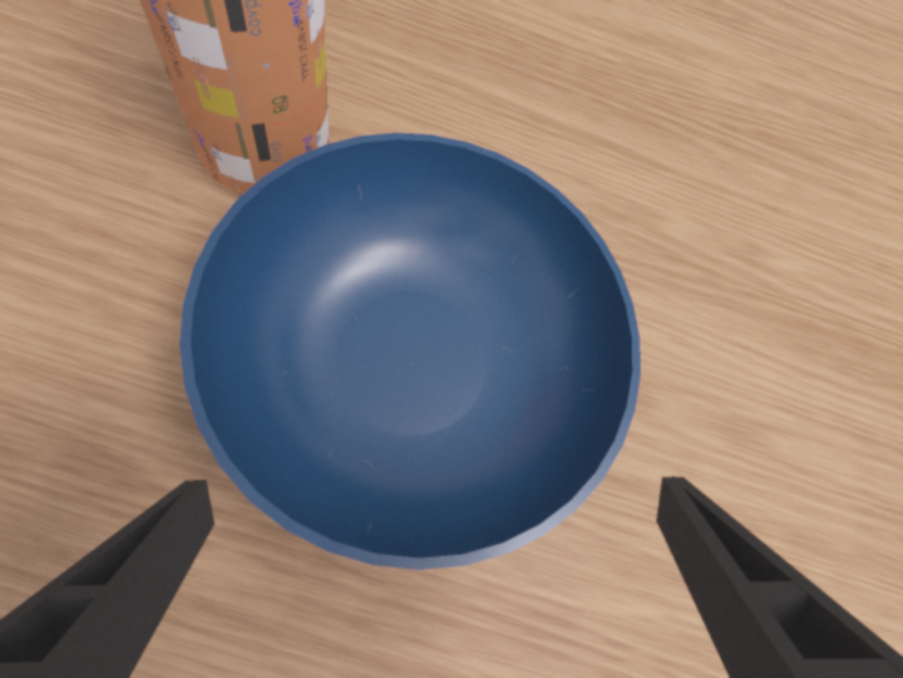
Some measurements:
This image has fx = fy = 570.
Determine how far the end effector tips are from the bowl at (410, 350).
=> Close to 11.7 centimetres.
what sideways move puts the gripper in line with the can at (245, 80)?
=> Should be 6.0 centimetres left.
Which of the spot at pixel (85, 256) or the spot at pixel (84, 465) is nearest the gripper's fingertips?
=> The spot at pixel (84, 465).
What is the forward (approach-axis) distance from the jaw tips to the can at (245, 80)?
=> 10.0 centimetres from the fingertips.
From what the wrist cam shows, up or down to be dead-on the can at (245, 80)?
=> Up, toward the can at (245, 80).
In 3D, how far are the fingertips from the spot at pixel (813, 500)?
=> Something like 19.9 centimetres.
